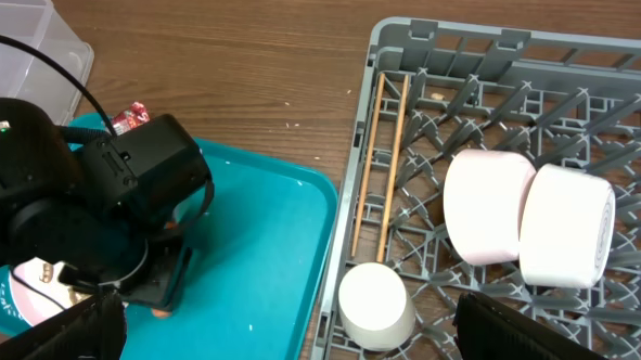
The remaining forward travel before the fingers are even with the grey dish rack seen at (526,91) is 30.0 centimetres.
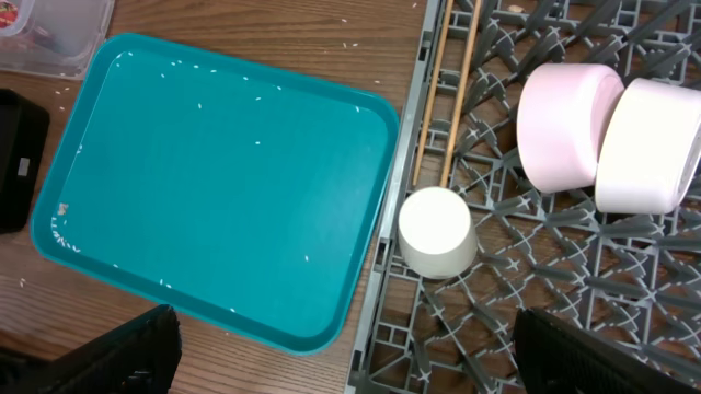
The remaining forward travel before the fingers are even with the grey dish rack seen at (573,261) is 23.0 centimetres.
